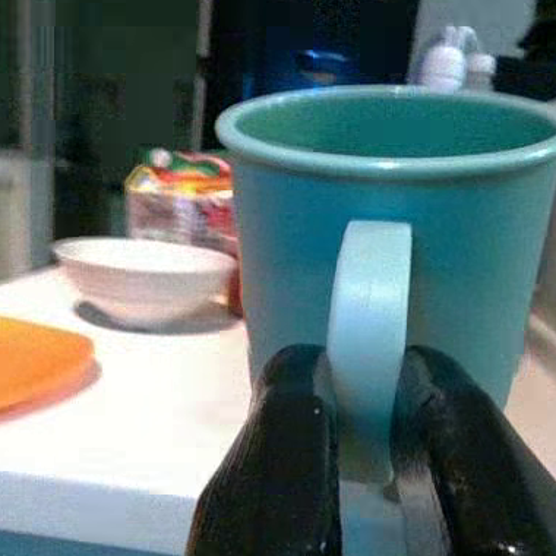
[request] Which way should the gripper drift, right or left, to steer clear of the teal ceramic mug at (392, 205)?
a: left
b: right
[reply] a
[request] Compared with the left side of the image, does the right side show less or more of the handle at (366, 338)?
a: less
b: more
[reply] b
[request] Which side of the teal ceramic mug at (392, 205) do I nudge, left or right, so it ends up closer to the middle of the image?
a: right
b: left
[reply] a
[request] In OpenGL-style texture coordinates with v = 0 at the bottom of the image, which has the greater v, the teal ceramic mug at (392, 205) or the handle at (366, 338)?
a: the handle
b: the teal ceramic mug
[reply] b
